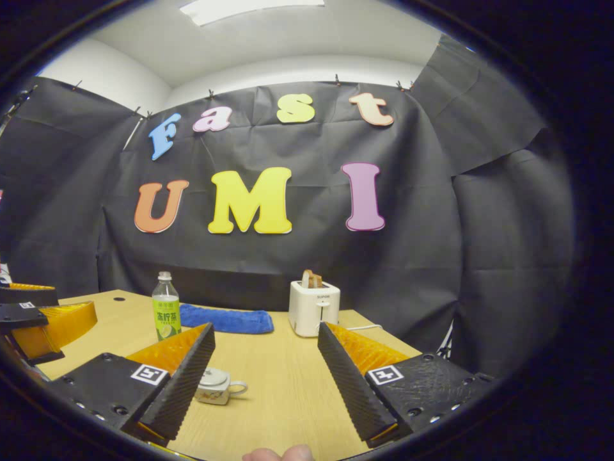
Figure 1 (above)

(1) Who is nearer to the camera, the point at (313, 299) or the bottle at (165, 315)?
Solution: the bottle at (165, 315)
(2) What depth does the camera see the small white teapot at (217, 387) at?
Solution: 17.4 centimeters
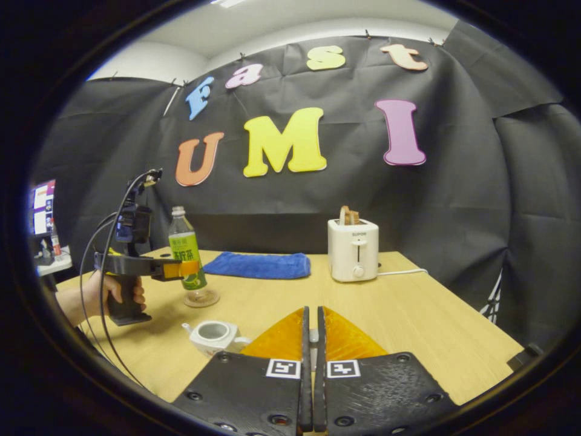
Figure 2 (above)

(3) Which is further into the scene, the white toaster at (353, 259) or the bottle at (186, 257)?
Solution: the white toaster
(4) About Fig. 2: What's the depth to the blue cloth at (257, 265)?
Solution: 60.2 centimeters
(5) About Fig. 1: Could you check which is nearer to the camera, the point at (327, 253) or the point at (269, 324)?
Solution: the point at (269, 324)
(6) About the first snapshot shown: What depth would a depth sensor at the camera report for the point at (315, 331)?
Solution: 51.6 centimeters
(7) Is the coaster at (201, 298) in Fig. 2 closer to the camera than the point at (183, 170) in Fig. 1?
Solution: yes
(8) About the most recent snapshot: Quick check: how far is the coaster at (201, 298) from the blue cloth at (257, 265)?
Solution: 24.7 centimeters
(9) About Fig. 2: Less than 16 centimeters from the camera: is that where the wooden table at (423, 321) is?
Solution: no
